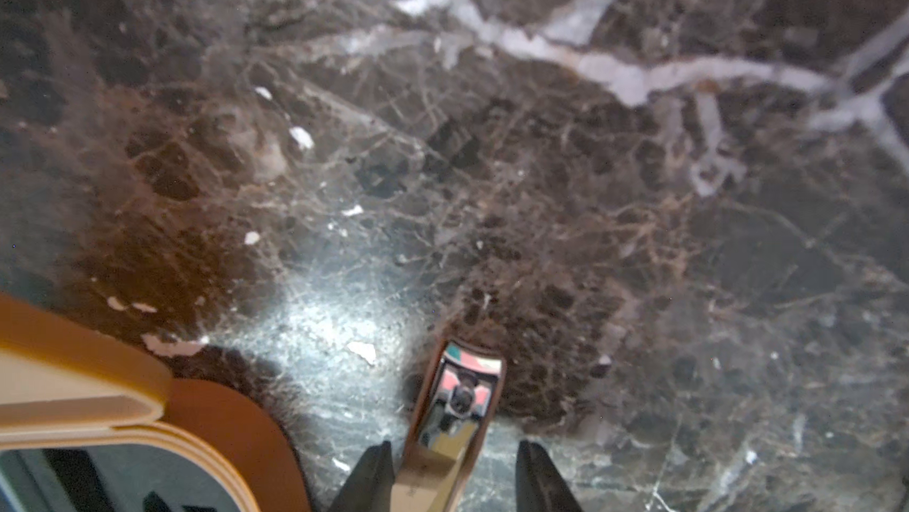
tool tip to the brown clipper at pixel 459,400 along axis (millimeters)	9
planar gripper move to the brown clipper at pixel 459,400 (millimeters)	1 to the right, 11 up
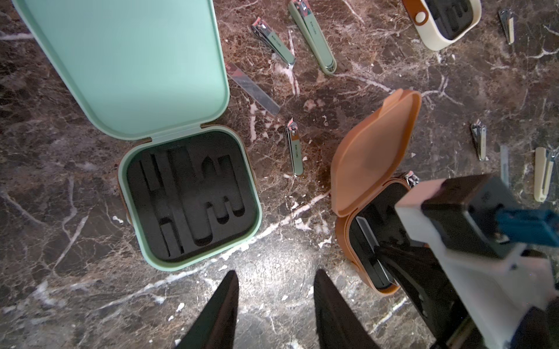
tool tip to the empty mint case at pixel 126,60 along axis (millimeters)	94
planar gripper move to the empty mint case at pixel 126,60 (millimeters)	105 to the left, 90 up
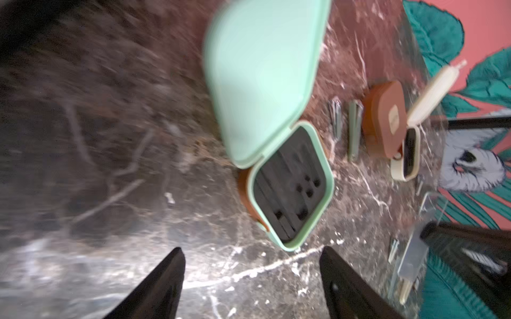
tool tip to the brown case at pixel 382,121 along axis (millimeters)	210
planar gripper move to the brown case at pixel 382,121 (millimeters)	207 to the right, 6 up
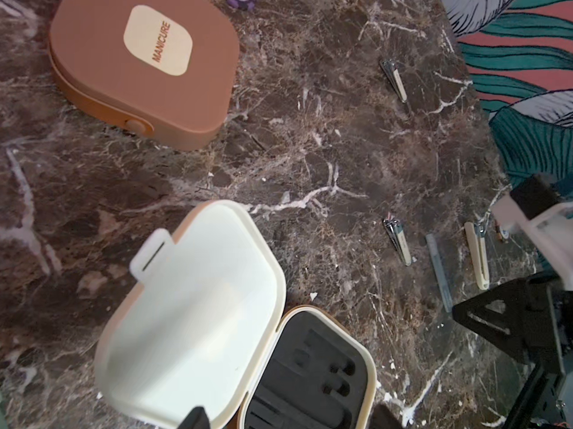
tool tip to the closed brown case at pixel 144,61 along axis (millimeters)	161
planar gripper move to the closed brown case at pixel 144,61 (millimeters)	91 to the left, 103 up
